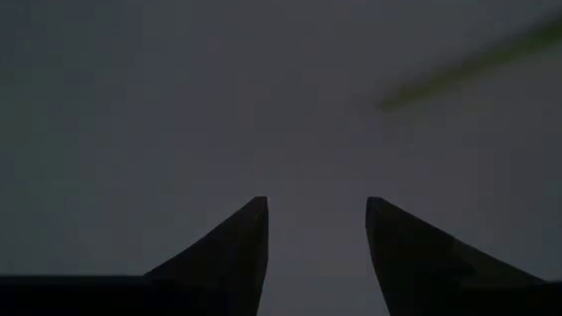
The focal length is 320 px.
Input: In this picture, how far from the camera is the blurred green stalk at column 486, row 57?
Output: 7 inches.
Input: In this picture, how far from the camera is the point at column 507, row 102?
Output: 7 inches.
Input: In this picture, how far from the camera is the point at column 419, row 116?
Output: 7 inches.
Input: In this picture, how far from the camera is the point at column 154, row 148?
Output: 8 inches.
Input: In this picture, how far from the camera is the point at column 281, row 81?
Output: 7 inches.
